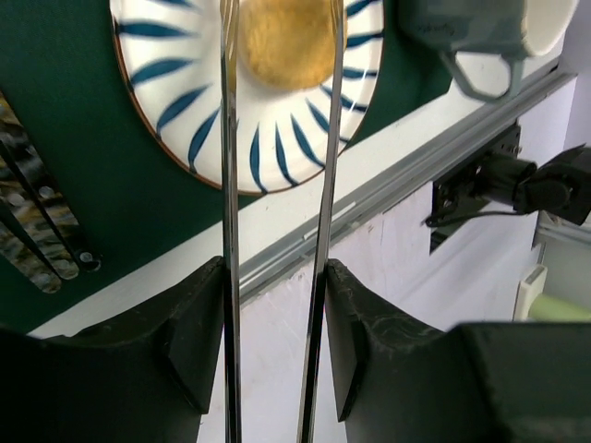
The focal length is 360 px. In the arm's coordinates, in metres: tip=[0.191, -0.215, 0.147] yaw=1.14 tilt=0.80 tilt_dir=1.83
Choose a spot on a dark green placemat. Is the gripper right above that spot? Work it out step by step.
Dark green placemat: at (138, 207)
Where the gripper would land: (163, 190)
Offset right in the image: about -0.017 m
Offset up in the image: about -0.009 m
Image right, in the arm's axes = (cos(yaw), sin(yaw)) = (cos(1.14), sin(1.14)) = (0.418, 0.909)
Image up, in the arm's axes = (-sin(yaw), cos(yaw)) = (-0.909, 0.418)
Move = offset right * image right + offset up * image up = -0.017 * (0.418, 0.909) + (-0.009) * (-0.909, 0.418) = (0.001, -0.019) m
Goal = tip + move = (0.191, -0.215) + (0.001, -0.019) = (0.192, -0.234) m
Length of the move = sqrt(0.001^2 + (-0.019)^2) = 0.019 m
Lined up (within 0.02 m)? 0.019 < 0.02, so yes
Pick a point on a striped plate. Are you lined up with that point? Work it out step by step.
Striped plate: at (167, 39)
Where the gripper would land: (163, 190)
Offset right in the image: about 0.012 m
Offset up in the image: about 0.091 m
Image right, in the arm's axes = (cos(yaw), sin(yaw)) = (cos(1.14), sin(1.14)) = (0.418, 0.909)
Image up, in the arm's axes = (-sin(yaw), cos(yaw)) = (-0.909, 0.418)
Move = offset right * image right + offset up * image up = 0.012 * (0.418, 0.909) + 0.091 * (-0.909, 0.418) = (-0.078, 0.049) m
Goal = tip + move = (0.191, -0.215) + (-0.078, 0.049) = (0.113, -0.166) m
Length of the move = sqrt((-0.078)^2 + 0.049^2) = 0.092 m
Lined up (within 0.02 m)? 0.092 >= 0.02, so no
